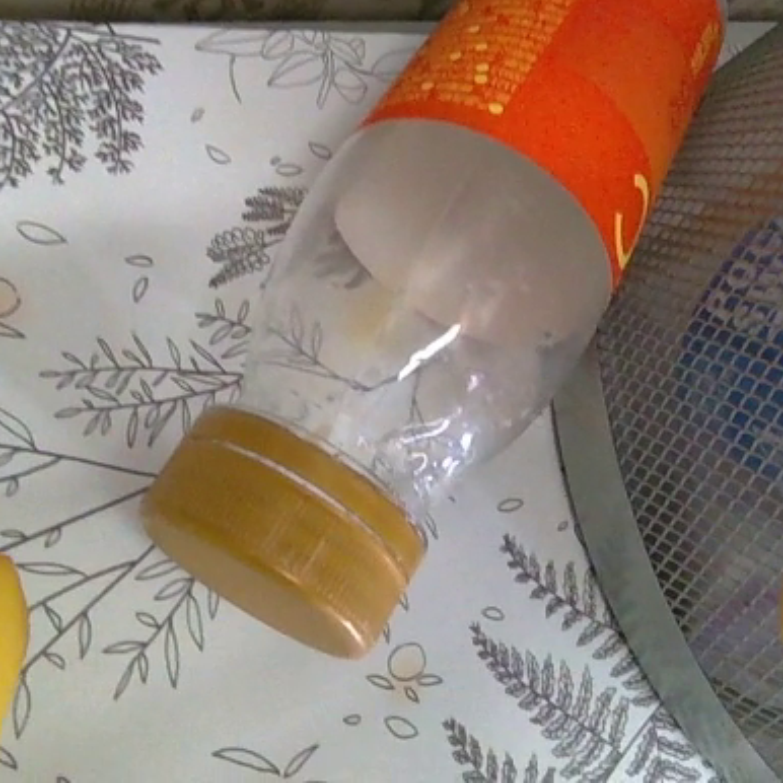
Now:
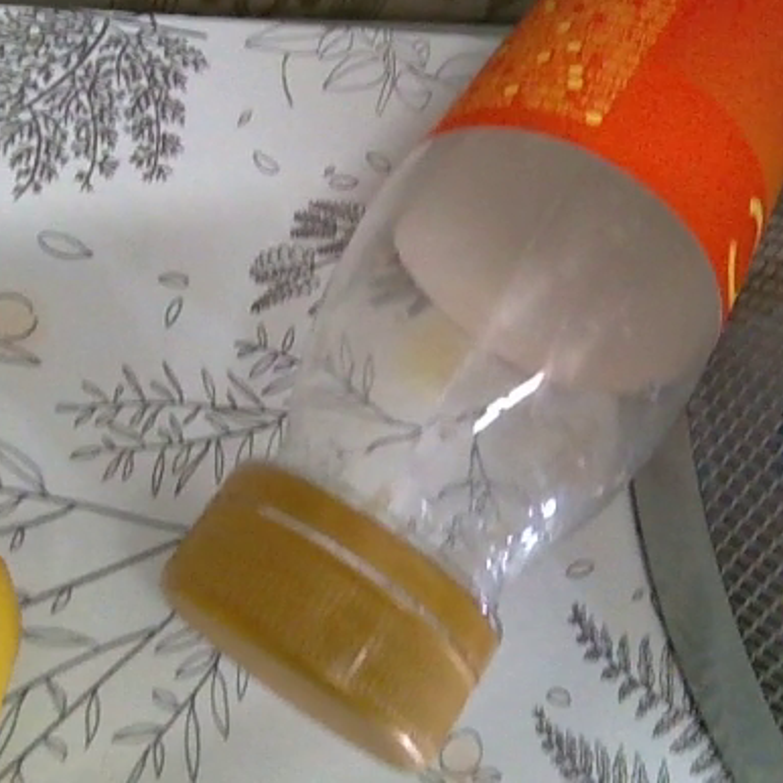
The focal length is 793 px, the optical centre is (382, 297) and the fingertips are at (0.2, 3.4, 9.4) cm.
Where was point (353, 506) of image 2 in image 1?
[300, 437]
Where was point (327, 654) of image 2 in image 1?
[281, 554]
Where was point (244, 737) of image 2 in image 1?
[216, 649]
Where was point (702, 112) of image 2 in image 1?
[591, 101]
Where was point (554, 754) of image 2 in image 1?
[489, 661]
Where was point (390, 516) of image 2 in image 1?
[330, 445]
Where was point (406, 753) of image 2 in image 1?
[348, 635]
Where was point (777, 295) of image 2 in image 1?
[670, 255]
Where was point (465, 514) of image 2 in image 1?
[395, 443]
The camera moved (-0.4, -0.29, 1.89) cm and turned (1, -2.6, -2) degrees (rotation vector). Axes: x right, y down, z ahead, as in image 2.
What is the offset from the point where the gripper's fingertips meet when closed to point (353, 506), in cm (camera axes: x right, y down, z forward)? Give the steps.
Same point in image 1: (300, 437)
Lens distortion: small
With the camera's turn undone = (300, 437) rotated by (-1, 2.6, 2) degrees = (331, 448)
Disparity in y = 448 - 506 = -58 px
Pixels from centre = 448 - 297 = 151 px
Depth = (focal length * move down - pixels from centre * move ahead) / disparity = (793 * (-0.29) - 151 * 1.89) / (-58) = (-229.97 - 285.39) / (-58) = -515.36 / (-58) = 8.9 cm
Right of the camera = (x - centre x) * depth / focal length = (353 - 382) * 8.9 / 793 = -0.3 cm
Down from the camera = (y - centre y) * depth / focal length = (506 - 297) * 8.9 / 793 = 2.3 cm
From the fingertips = (right, down, depth) - fingertips = (-0.3, 2.3, 8.9) - (0.2, 3.4, 9.4) = (-0.5, -1.1, -0.5) cm
Between the fingers? maybe
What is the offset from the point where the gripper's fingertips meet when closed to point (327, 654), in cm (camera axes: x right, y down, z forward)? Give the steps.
Same point in image 1: (281, 554)
Lens distortion: small
With the camera's turn undone = (281, 554) rotated by (-1, 2.6, 2) degrees = (308, 565)
Disparity in y = 565 - 654 = -89 px
Pixels from centre = 565 - 297 = 268 px
Depth = (focal length * move down - pixels from centre * move ahead) / disparity = (793 * (-0.29) - 268 * 1.89) / (-89) = (-229.97 - 506.52) / (-89) = -736.49 / (-89) = 8.3 cm
Right of the camera = (x - centre x) * depth / focal length = (327 - 382) * 8.3 / 793 = -0.6 cm
Down from the camera = (y - centre y) * depth / focal length = (654 - 297) * 8.3 / 793 = 3.7 cm
From the fingertips = (right, down, depth) - fingertips = (-0.6, 3.7, 8.3) - (0.2, 3.4, 9.4) = (-0.8, 0.3, -1.1) cm
Between the fingers? yes
